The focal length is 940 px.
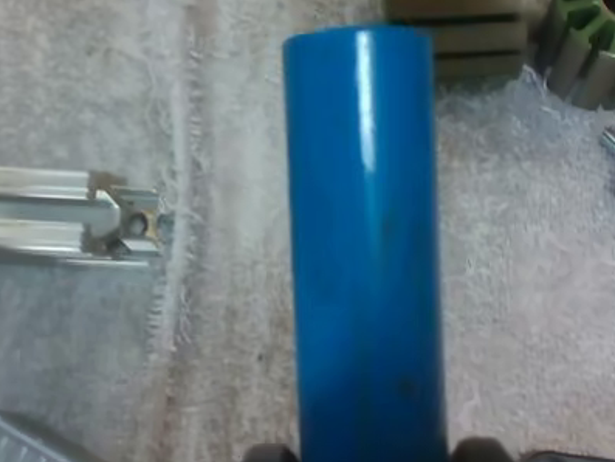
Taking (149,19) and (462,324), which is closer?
(462,324)

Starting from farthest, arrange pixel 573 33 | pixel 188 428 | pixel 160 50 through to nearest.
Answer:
1. pixel 160 50
2. pixel 188 428
3. pixel 573 33

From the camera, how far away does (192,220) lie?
29.1 cm

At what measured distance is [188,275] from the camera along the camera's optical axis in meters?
0.287

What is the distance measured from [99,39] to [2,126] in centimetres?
4.2

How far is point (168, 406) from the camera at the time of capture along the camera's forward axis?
281 millimetres

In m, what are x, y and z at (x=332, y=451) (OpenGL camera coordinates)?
(0.002, -0.021, -0.092)

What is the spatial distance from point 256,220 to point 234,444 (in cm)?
6.7

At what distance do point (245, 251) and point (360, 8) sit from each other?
8.8 cm

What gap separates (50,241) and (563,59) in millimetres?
157

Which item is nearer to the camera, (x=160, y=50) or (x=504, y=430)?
(x=504, y=430)

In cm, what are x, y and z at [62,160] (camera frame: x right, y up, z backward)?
(-7.7, 2.2, -30.1)

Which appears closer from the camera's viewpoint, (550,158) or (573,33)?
(573,33)

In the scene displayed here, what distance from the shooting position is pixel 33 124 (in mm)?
304

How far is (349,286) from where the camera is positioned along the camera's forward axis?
3.59 inches

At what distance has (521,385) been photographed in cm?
27.5

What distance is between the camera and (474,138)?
29.3 cm

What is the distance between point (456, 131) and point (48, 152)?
0.129 meters

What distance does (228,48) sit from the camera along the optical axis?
1.000 ft

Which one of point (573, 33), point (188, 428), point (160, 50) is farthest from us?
point (160, 50)

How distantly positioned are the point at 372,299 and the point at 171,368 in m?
0.201

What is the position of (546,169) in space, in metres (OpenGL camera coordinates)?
(0.073, 0.019, -0.289)

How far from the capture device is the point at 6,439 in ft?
0.835
